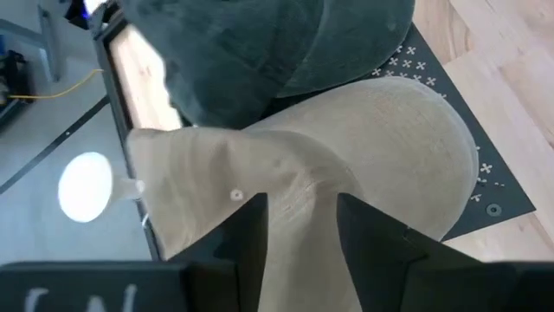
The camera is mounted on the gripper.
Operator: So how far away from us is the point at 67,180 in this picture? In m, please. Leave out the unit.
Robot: 0.38
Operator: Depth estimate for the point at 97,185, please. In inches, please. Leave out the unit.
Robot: 15
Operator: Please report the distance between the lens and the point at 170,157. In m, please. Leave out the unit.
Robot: 0.16
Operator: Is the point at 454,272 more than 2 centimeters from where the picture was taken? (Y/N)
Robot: Y.
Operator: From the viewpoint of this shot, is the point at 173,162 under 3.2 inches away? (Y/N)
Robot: N.
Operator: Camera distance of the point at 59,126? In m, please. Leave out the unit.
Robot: 2.26
